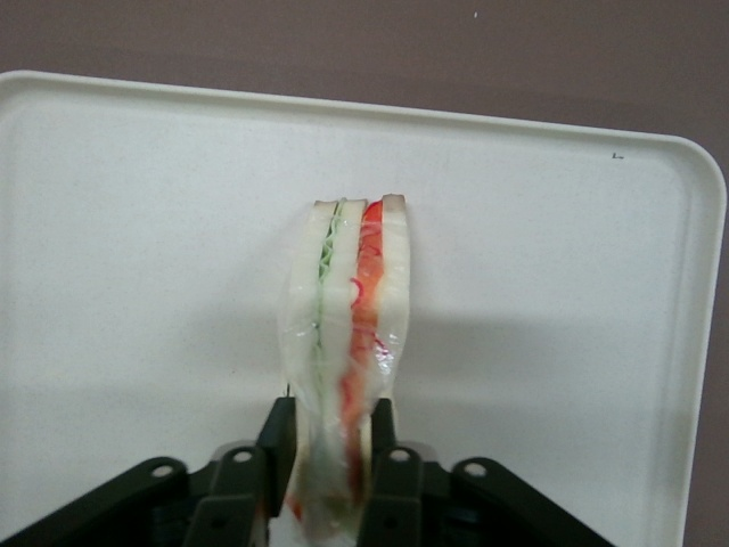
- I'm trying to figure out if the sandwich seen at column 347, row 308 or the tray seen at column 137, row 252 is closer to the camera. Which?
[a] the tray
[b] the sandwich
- b
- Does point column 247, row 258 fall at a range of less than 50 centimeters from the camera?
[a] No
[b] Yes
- b
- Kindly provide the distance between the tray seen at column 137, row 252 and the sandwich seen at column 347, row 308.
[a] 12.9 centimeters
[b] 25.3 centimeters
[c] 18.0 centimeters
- a
